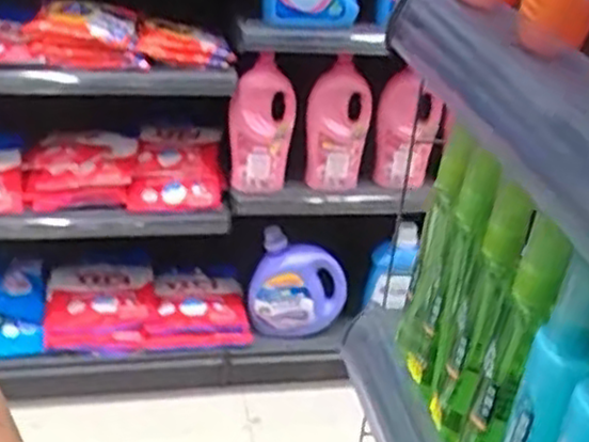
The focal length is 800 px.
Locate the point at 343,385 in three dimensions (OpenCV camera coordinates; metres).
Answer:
(0.112, 0.382, 1.839)

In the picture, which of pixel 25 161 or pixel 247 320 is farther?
pixel 247 320

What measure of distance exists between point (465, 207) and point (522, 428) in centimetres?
12.8

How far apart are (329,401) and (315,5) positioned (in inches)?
34.99

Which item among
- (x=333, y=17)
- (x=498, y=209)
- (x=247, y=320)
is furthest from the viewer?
(x=247, y=320)

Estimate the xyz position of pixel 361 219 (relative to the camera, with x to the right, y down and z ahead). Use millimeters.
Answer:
(155, -4, 1856)

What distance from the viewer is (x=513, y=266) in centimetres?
40.3

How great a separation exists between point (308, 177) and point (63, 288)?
628 mm

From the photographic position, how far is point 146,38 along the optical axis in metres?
1.513

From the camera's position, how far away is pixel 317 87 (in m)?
1.611

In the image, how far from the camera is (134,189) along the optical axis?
5.537 feet

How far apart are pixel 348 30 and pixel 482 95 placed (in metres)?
1.173

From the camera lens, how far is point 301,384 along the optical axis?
190.2 centimetres

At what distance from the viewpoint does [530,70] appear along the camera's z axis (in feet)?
1.171

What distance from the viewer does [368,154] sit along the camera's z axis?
173.6 cm

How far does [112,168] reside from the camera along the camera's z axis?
1.680 metres

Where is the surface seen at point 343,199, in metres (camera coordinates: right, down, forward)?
(0.113, -0.051, 1.852)

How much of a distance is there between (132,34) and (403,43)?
1.131 m

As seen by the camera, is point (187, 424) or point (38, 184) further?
point (187, 424)

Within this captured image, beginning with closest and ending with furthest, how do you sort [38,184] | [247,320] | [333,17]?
[333,17] → [38,184] → [247,320]

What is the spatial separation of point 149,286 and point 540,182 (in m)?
1.728

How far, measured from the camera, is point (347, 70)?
5.222ft

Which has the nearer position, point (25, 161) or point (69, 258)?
point (25, 161)
